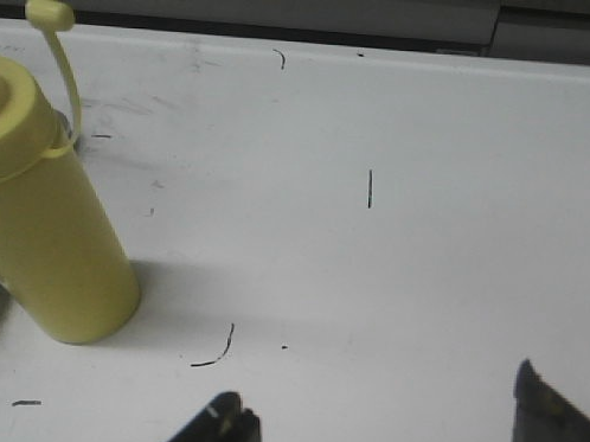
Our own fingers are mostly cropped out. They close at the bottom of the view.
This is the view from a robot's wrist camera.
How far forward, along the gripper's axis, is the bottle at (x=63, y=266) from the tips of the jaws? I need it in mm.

Approx. 180 millimetres

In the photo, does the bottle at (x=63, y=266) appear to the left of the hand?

Yep

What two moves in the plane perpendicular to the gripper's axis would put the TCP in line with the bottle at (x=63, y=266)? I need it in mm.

Left: 160 millimetres; down: 31 millimetres

